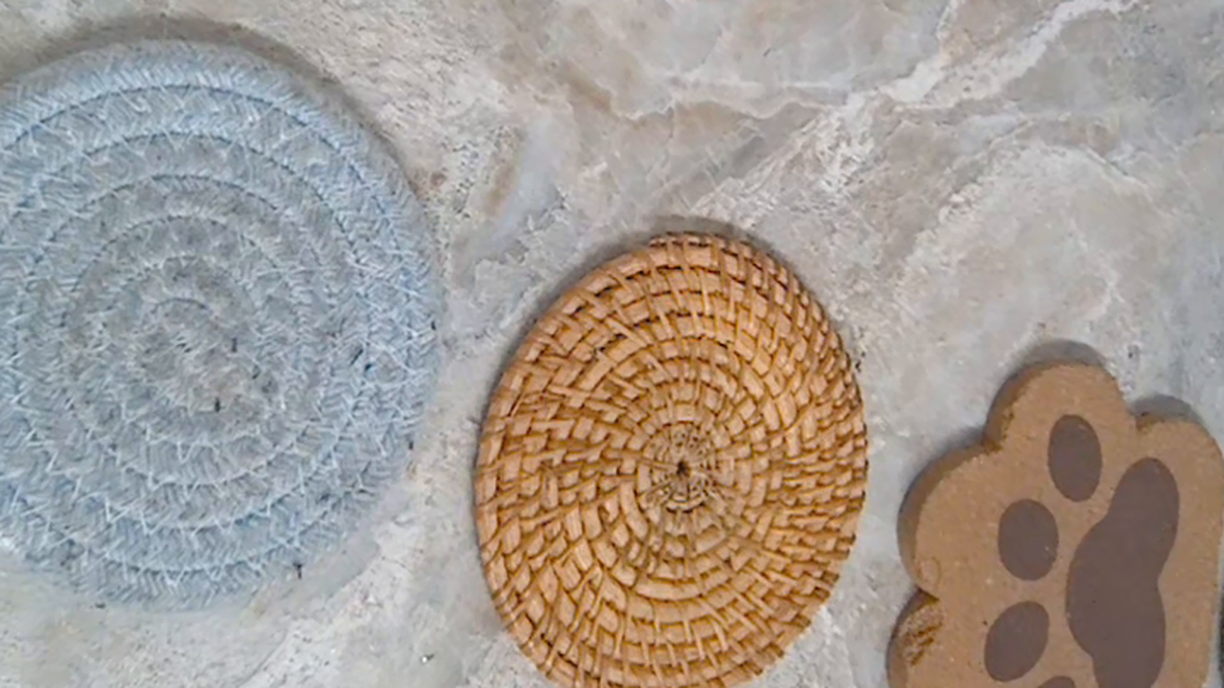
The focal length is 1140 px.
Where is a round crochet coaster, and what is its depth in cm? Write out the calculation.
Position in the image: (162, 293)
Endpoints: (98, 47), (239, 593)
Span in pixels = sqrt((239 - 98)^2 + (593 - 47)^2) = 564 px
True span ≈ 10.4 cm
Depth = focal length * true span / span in pixels = 1140 * 10.4 / 564 = 21.0 cm
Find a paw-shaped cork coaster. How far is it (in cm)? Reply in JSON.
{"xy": [1059, 527], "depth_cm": 31.7}
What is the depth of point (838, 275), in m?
0.290
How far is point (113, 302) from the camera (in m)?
0.219
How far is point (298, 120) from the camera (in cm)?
23.1
